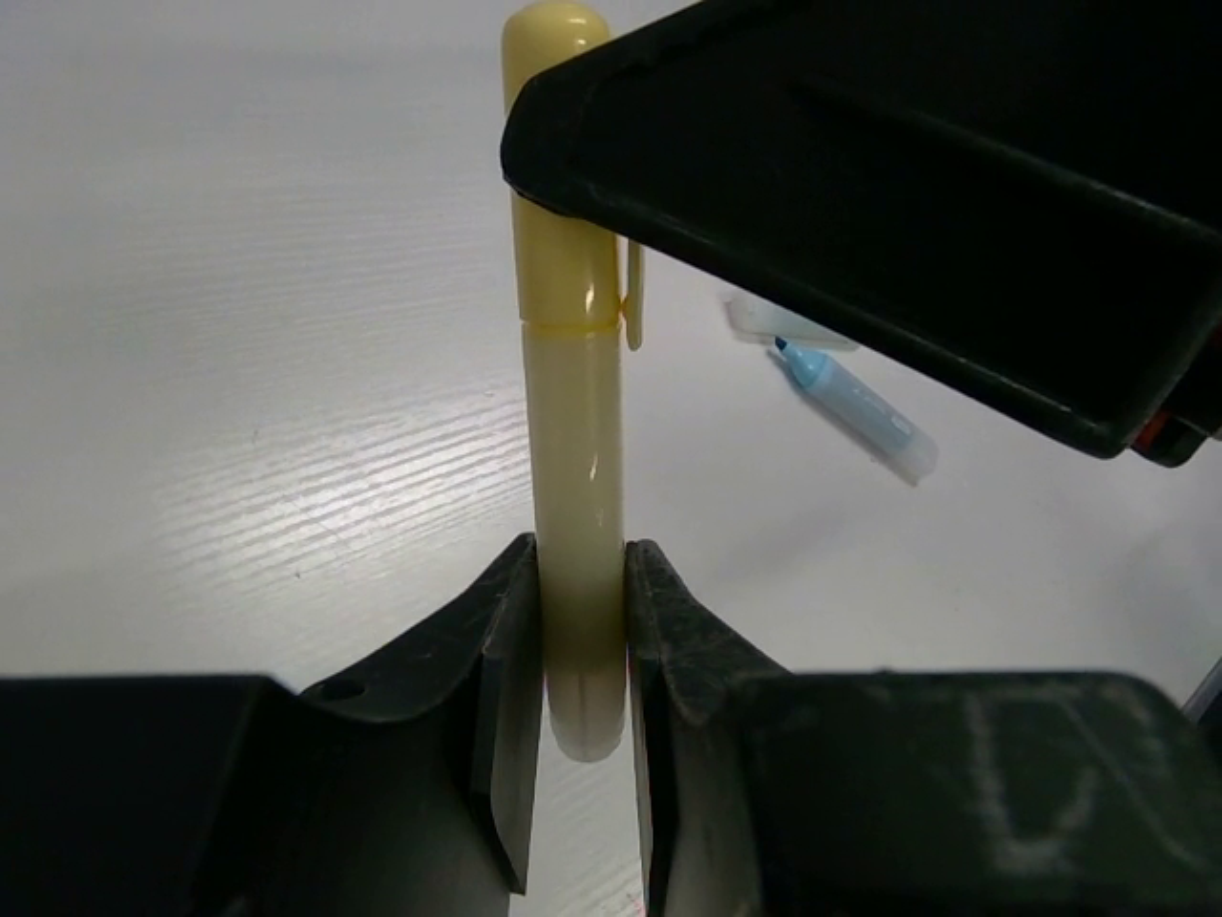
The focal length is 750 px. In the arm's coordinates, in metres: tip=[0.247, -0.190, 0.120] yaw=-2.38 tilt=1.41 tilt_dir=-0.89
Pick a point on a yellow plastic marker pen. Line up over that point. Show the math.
Yellow plastic marker pen: at (569, 306)
Spot straight below the gripper: (587, 550)
Gap right in the picture: about -0.025 m
Gap up in the picture: about 0.011 m
Picture right, in the arm's axes = (cos(yaw), sin(yaw)) = (cos(-2.38), sin(-2.38)) = (-0.724, -0.690)
Picture up, in the arm's axes = (-sin(yaw), cos(yaw)) = (0.690, -0.724)
Move = gap right * picture right + gap up * picture up = -0.025 * (-0.724, -0.690) + 0.011 * (0.690, -0.724) = (0.026, 0.009) m
Target = tip + move = (0.247, -0.190) + (0.026, 0.009) = (0.273, -0.181) m
Length of the move = sqrt(0.026^2 + 0.009^2) = 0.028 m
Lined up already (within 0.02 m)? 0.028 >= 0.02, so no
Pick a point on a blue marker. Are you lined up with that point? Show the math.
Blue marker: at (821, 377)
Spot straight below the gripper: (587, 550)
Gap right in the picture: about 0.165 m
Gap up in the picture: about 0.155 m
Picture right, in the arm's axes = (cos(yaw), sin(yaw)) = (cos(-2.38), sin(-2.38)) = (-0.724, -0.690)
Picture up, in the arm's axes = (-sin(yaw), cos(yaw)) = (0.690, -0.724)
Move = gap right * picture right + gap up * picture up = 0.165 * (-0.724, -0.690) + 0.155 * (0.690, -0.724) = (-0.013, -0.226) m
Target = tip + move = (0.247, -0.190) + (-0.013, -0.226) = (0.234, -0.416) m
Length of the move = sqrt((-0.013)^2 + (-0.226)^2) = 0.226 m
Lined up (within 0.02 m)? 0.226 >= 0.02, so no
